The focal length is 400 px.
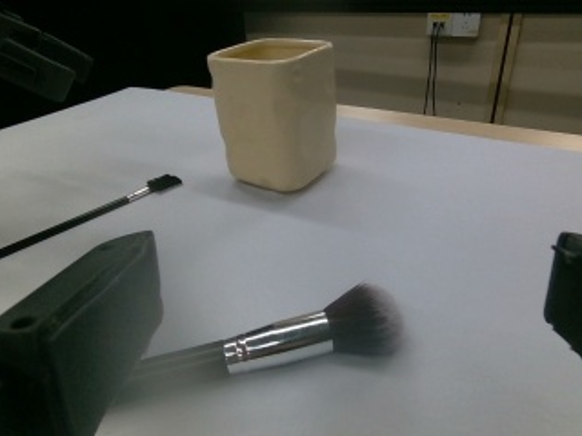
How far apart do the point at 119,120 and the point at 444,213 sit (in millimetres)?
451

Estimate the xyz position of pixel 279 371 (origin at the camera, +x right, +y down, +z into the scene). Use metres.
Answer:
(-0.005, 0.075, 0.192)

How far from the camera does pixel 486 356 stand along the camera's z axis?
7.28 inches

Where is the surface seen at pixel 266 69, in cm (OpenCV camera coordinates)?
(-1.7, -10.3, 27.6)

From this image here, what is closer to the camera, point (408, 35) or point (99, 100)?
point (99, 100)

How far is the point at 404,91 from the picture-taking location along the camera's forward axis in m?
1.494

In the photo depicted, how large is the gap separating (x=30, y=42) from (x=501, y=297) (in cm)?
38.7

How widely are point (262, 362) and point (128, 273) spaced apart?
129 millimetres

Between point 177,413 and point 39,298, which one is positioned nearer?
point 39,298

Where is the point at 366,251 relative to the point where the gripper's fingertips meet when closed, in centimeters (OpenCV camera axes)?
(3.5, 1.6, 15.1)

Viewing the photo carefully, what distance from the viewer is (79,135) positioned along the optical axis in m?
0.510

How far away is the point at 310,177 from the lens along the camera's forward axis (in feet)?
1.091

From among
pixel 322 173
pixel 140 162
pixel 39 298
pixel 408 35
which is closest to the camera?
pixel 39 298

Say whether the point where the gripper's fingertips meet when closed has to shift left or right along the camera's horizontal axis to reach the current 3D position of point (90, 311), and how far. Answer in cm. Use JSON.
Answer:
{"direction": "left", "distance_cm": 4.8}

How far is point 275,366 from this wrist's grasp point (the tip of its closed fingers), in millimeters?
106

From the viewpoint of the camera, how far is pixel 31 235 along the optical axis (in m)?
0.318

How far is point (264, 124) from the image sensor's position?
0.300 meters

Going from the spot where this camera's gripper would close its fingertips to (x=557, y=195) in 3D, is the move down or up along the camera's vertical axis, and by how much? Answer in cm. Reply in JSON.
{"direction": "up", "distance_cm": 2.4}

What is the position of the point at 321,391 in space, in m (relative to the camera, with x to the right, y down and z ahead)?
(0.014, 0.080, 0.181)

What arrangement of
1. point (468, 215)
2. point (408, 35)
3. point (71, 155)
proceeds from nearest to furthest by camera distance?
point (468, 215), point (71, 155), point (408, 35)

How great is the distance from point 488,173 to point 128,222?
30.4cm

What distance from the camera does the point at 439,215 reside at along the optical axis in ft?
0.947

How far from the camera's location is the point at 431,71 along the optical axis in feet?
4.607

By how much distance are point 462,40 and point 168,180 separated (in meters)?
1.301

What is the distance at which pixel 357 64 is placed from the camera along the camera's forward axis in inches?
60.62

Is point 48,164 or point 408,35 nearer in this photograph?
point 48,164

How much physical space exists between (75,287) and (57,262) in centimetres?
25.6
